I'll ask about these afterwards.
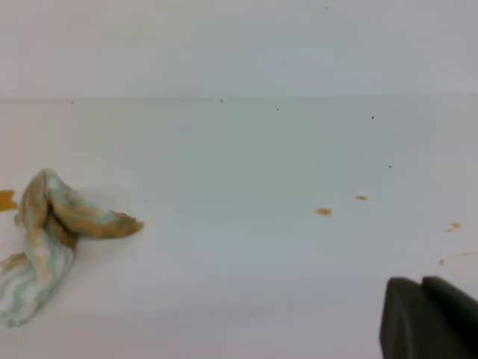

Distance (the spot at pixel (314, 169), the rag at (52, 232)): 26 cm
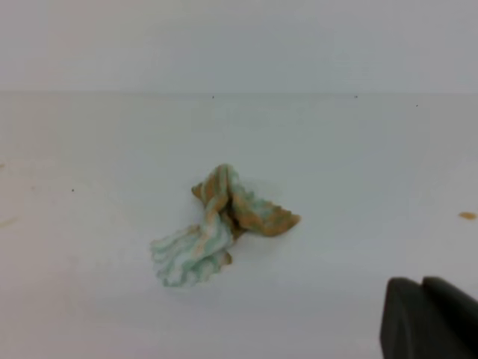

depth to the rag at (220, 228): 35 cm
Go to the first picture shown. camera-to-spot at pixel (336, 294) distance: 34 cm
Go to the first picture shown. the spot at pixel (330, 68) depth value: 58 cm
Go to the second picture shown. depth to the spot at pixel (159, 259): 35 cm
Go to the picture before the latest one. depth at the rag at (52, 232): 33 cm
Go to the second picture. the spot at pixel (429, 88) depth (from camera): 56 cm
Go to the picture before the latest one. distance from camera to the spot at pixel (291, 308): 32 cm
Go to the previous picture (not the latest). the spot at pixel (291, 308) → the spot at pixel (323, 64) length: 36 cm
